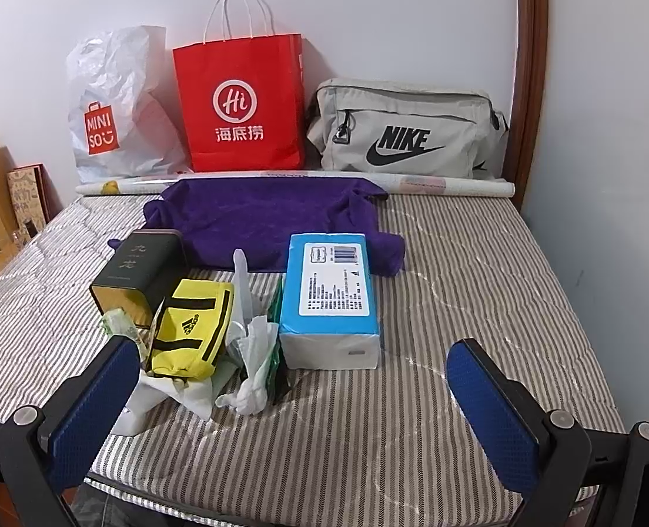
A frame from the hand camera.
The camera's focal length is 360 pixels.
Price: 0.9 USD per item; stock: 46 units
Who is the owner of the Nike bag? The photo does not indicate who owns the Nike bag.
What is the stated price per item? The stated price is 0.9 USD per item.
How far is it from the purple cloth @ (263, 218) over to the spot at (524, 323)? approximately 40.9 cm
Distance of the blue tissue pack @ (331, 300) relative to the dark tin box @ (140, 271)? approximately 21.4 cm
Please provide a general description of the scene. The photo shows a bed with a striped cover, on which various items have been placed. Several bags stand along the wall at the back, while a piece of fabric, boxes and small packages lie closer to the camera. Two gripper fingers with blue pads extend into view from the lower corners.
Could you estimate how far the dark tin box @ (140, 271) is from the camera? approximately 36.7 cm
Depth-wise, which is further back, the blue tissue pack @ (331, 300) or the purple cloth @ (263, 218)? the purple cloth
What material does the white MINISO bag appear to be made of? Thin, flexible plastic
